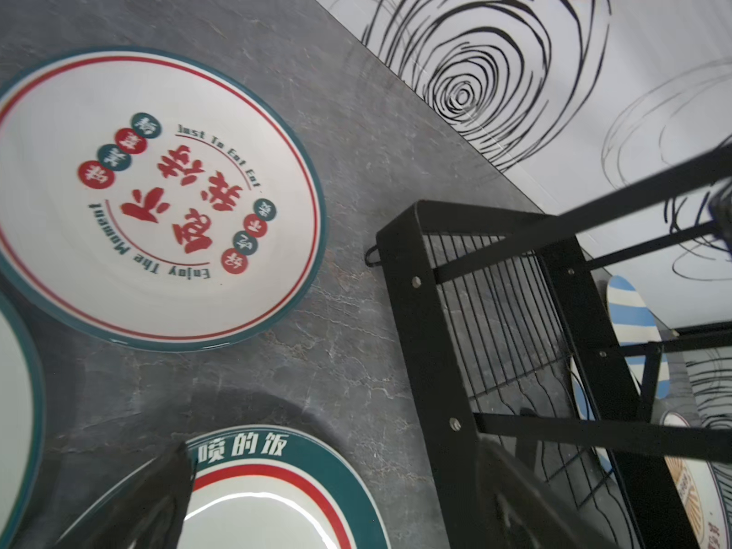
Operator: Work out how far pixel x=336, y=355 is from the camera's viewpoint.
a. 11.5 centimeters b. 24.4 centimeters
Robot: b
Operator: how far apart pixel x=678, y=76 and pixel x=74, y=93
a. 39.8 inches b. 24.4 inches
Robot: b
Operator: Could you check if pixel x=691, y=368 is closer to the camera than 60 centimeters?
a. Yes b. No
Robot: b
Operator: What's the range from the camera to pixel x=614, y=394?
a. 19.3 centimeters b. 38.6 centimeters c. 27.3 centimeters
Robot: b
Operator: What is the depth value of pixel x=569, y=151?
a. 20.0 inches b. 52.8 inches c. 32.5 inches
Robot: a
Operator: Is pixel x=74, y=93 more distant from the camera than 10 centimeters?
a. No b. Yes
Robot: b
